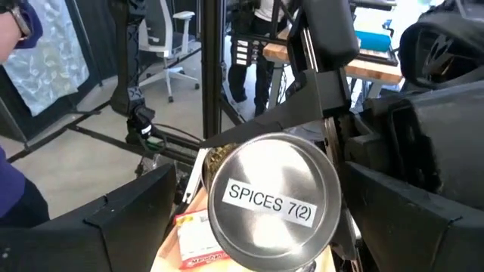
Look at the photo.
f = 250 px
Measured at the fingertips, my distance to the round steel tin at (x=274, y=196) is 2.0 centimeters.
